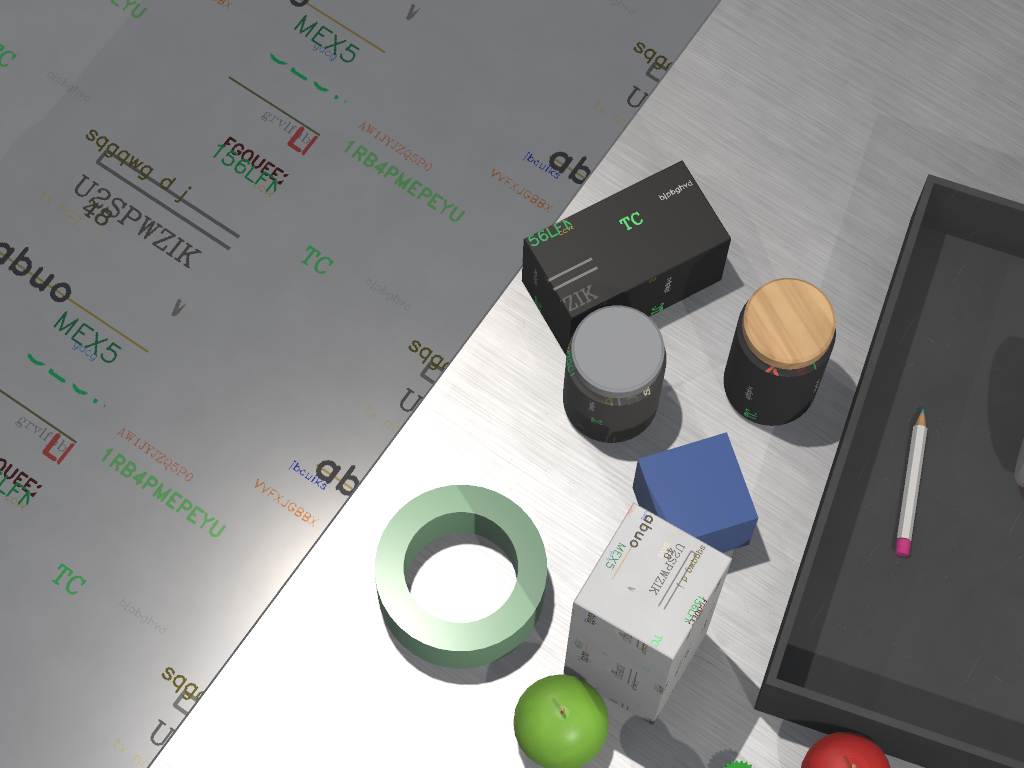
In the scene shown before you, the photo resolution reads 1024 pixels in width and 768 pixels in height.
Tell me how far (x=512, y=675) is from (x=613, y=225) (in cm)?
31.3

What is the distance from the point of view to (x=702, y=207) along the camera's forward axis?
5.695ft

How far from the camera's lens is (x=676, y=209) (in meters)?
1.74

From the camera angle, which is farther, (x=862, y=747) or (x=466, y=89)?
(x=466, y=89)

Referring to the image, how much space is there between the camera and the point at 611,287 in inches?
67.52

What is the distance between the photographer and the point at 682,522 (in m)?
1.67

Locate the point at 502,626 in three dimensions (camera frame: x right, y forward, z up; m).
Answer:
(-0.006, 1.663, -0.159)

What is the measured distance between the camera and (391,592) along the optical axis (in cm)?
167.0

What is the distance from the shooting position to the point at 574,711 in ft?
5.37

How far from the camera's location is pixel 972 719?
1.69 metres

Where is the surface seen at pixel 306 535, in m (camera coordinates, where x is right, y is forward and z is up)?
(-0.195, 2.411, -0.144)

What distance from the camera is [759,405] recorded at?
172.5cm

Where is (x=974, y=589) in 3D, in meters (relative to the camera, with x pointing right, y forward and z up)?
(0.314, 1.723, -0.140)

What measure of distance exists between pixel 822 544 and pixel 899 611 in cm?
6.9

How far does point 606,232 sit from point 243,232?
0.86m

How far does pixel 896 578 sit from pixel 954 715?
100 millimetres

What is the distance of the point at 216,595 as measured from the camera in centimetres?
238.9

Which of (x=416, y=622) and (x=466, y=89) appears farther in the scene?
(x=466, y=89)

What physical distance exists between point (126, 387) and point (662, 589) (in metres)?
1.04

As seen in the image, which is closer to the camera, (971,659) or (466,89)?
(971,659)

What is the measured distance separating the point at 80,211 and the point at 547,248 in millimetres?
921
